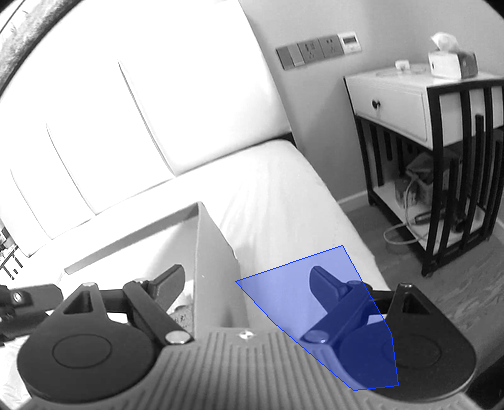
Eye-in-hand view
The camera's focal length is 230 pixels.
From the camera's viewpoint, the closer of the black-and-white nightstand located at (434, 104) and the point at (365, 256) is the point at (365, 256).
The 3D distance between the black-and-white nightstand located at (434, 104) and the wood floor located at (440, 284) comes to 58.7 cm.
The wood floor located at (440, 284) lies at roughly 56.8 cm from the camera.
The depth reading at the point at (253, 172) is 62.3 cm.
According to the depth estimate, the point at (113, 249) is 31.0 cm from the camera.
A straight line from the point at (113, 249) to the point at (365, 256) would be 35.7 cm long.
